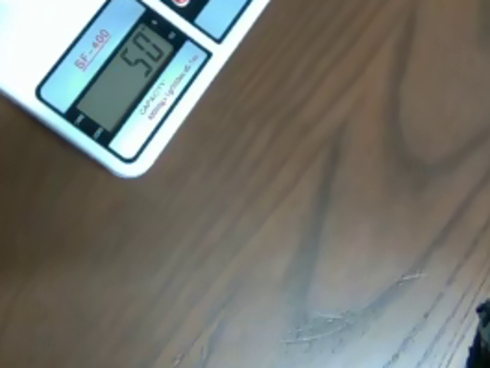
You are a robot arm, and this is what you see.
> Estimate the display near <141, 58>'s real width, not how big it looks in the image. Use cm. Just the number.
2.1
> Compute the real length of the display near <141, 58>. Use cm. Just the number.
5.0
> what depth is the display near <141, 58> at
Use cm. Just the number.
28.2
